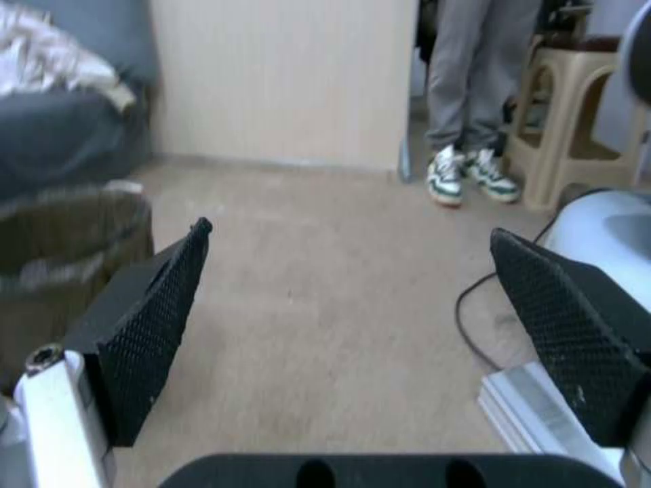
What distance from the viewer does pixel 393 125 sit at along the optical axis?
141.9cm

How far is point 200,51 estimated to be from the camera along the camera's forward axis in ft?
4.541

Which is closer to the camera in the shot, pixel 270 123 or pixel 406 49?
pixel 406 49

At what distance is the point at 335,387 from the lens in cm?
59.2

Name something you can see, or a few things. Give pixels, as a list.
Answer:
- trash can (60,272)

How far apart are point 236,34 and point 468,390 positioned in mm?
1293

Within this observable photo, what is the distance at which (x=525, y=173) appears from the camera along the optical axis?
1.232m

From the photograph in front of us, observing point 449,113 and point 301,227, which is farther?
point 449,113

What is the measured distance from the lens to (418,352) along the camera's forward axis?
65.9 cm

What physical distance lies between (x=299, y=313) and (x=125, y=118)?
102.7 cm

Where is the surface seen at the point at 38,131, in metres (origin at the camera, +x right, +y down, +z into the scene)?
(-0.842, -0.250, 0.965)

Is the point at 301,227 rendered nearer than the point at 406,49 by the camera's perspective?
Yes

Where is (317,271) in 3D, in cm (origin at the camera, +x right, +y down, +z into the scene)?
(-2.5, 5.3, 87.8)

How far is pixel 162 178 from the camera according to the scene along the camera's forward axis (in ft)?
4.424

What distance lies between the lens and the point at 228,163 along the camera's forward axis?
1.509m

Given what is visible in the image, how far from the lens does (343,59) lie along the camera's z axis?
4.422 ft

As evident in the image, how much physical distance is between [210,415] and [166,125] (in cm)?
126.3

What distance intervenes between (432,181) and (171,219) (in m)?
0.942
